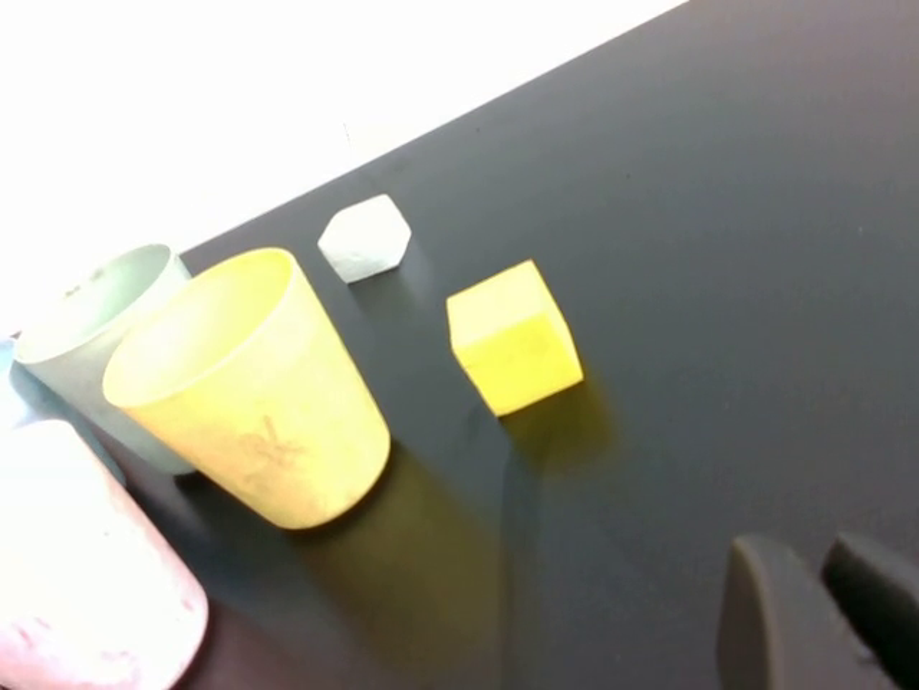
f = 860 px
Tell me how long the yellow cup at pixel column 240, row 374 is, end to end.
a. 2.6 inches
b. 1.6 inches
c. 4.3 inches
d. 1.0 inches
c
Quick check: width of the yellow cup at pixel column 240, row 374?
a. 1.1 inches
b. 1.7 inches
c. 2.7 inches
c
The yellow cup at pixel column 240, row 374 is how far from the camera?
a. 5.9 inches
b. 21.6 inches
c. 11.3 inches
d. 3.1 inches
c
